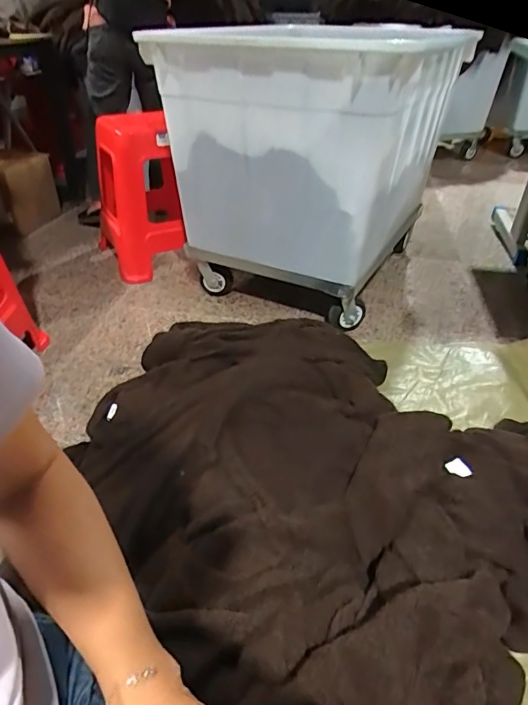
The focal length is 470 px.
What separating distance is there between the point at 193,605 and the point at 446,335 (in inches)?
45.11

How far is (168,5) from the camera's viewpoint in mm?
2043

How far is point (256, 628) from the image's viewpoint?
64.0 centimetres

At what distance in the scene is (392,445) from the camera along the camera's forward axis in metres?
0.869

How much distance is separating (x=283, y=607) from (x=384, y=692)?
16.0 cm

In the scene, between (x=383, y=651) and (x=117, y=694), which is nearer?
(x=117, y=694)

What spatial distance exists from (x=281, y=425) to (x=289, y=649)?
1.233 feet

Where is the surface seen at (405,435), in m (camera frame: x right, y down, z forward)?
(0.261, 0.152, 0.873)

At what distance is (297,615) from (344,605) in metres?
0.095

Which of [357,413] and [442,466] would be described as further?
[357,413]

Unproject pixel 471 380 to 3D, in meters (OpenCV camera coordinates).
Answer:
(0.569, 0.077, 1.298)

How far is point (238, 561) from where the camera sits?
682mm

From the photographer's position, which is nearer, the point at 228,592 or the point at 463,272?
the point at 228,592

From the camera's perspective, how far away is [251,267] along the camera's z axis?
5.012 ft

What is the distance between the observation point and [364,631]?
0.632 meters

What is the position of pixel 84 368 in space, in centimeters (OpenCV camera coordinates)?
(-52.3, 4.6, 137.6)

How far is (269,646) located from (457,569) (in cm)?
31.3

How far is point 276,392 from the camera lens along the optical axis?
95.1 cm

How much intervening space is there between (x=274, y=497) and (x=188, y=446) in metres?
0.180

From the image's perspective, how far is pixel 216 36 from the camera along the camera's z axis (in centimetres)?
123.2

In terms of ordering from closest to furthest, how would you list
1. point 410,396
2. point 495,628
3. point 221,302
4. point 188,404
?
point 495,628 → point 188,404 → point 410,396 → point 221,302

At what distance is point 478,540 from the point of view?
0.742 m

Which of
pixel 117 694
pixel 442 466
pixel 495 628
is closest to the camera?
pixel 117 694
